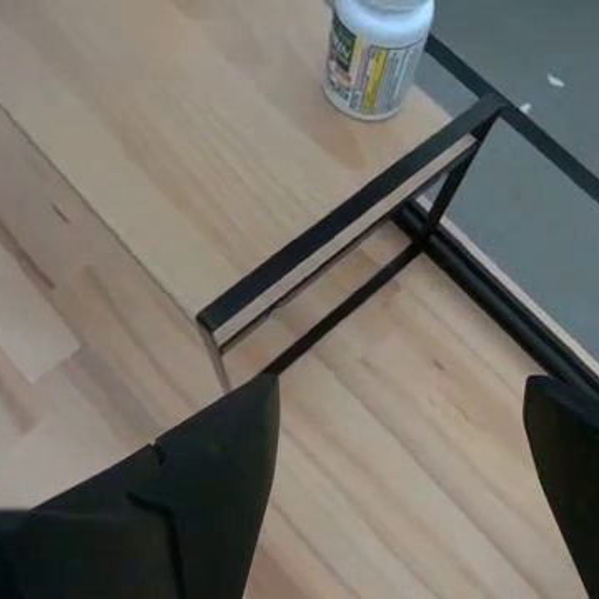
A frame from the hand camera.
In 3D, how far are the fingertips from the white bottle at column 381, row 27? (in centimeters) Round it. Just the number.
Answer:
21
